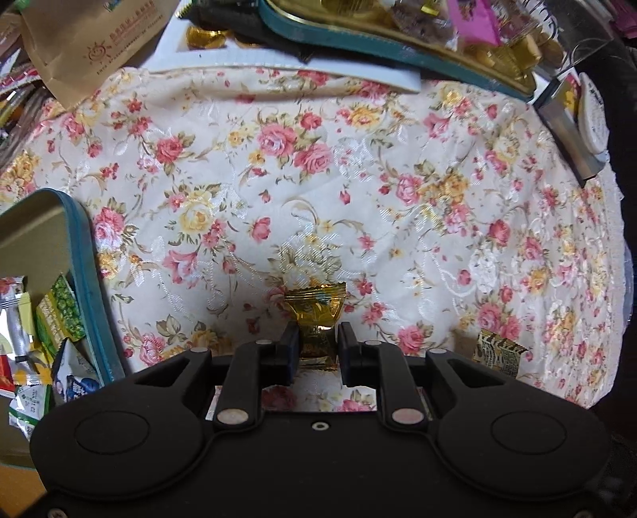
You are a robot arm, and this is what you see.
distance camera to the gold foil-wrapped candy at pixel x=317, y=308: 151 millimeters
the teal-rimmed metal tin at pixel x=85, y=254 distance from viewpoint: 151 millimeters
the point at x=387, y=279 range from camera: 204 millimeters
the point at x=524, y=317 z-depth: 221 millimeters
